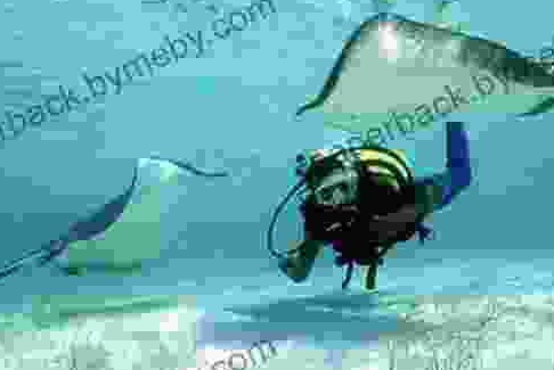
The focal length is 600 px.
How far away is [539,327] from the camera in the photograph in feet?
25.1

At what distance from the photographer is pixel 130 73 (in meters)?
26.0

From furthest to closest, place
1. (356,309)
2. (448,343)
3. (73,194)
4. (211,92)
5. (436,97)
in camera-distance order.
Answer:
(73,194) → (211,92) → (356,309) → (448,343) → (436,97)

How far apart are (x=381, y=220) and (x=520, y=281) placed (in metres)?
12.7

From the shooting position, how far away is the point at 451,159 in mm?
4175

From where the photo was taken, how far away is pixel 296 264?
3.95 metres

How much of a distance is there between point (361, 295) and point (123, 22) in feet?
42.9

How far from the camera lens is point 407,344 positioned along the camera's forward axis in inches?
281

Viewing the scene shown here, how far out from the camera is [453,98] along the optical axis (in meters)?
5.72

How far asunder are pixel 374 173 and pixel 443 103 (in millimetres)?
2698

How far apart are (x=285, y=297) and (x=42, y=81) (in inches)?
708

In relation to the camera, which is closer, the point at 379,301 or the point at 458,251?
the point at 379,301

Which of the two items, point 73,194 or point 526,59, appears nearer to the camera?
point 526,59

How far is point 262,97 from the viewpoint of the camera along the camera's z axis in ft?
110

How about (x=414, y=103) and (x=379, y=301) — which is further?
(x=379, y=301)

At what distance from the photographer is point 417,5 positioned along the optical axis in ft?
61.7

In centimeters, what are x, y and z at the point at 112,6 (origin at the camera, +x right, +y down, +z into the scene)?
(-518, -563, 1879)

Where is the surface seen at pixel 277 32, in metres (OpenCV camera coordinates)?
(0.02, -5.77, 22.49)

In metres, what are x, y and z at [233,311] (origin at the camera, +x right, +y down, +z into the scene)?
(-0.83, 2.40, 11.46)

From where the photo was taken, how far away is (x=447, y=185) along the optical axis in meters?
3.90

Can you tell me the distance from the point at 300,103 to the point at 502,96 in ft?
99.1

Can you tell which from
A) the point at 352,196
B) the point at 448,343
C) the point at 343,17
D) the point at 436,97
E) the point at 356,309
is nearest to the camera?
the point at 352,196

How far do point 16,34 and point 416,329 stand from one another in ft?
60.3
